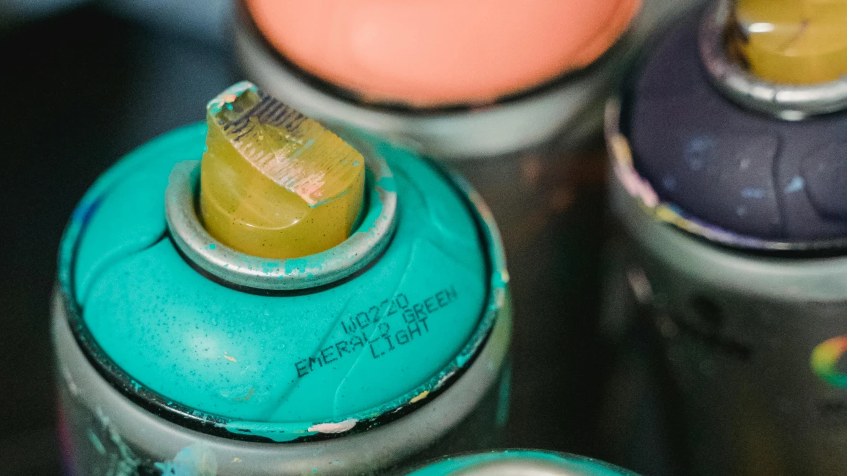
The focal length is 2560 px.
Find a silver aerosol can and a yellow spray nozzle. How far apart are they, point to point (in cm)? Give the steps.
Silver aerosol can: pixel (460, 54), depth ≈ 39.6 cm
Yellow spray nozzle: pixel (277, 178), depth ≈ 34.3 cm
Offset in the image plane ≈ 3.5 cm
Depth offset = 39.6 - 34.3 = 5.3 cm
Total distance = √(offset in the image plane² + depth offset²) = √(3.5² + 5.3²) = 6.4 cm
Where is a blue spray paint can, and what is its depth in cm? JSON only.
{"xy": [243, 450], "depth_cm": 34.0}
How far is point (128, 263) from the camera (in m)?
0.352
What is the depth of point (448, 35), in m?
0.396
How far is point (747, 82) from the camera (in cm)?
37.3
